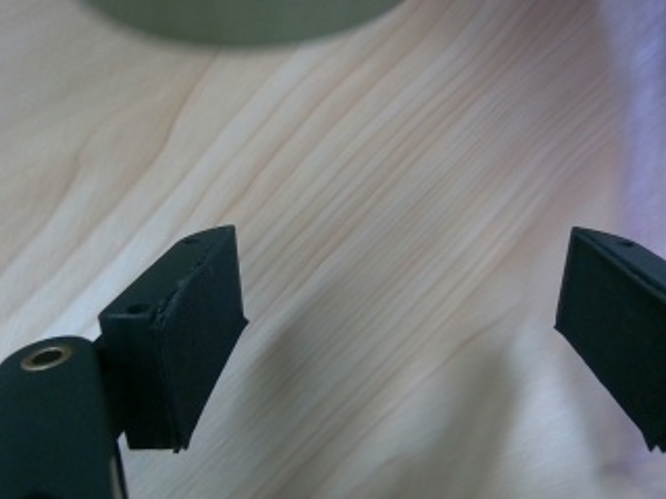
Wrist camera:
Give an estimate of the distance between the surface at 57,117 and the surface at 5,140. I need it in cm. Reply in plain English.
That's roughly 1.6 centimeters.
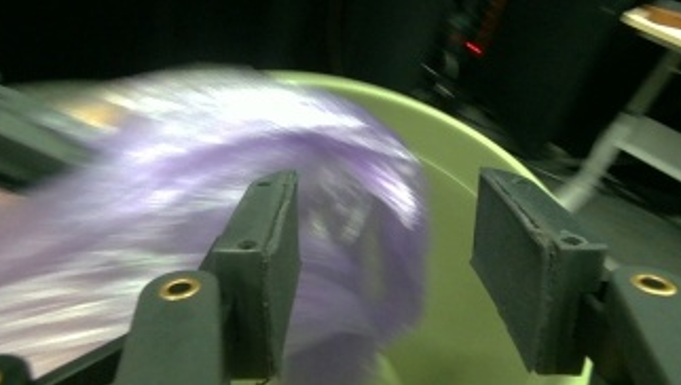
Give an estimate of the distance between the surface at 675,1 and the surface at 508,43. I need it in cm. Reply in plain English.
That's roughly 55.6 centimeters.
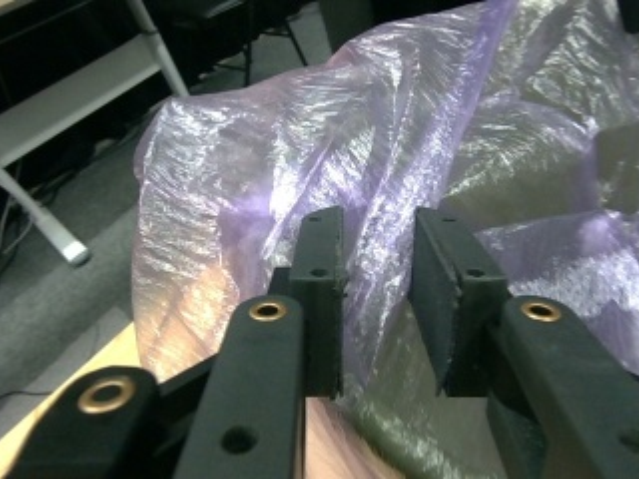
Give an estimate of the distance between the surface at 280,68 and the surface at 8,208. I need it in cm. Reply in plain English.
That's roughly 125.9 centimeters.
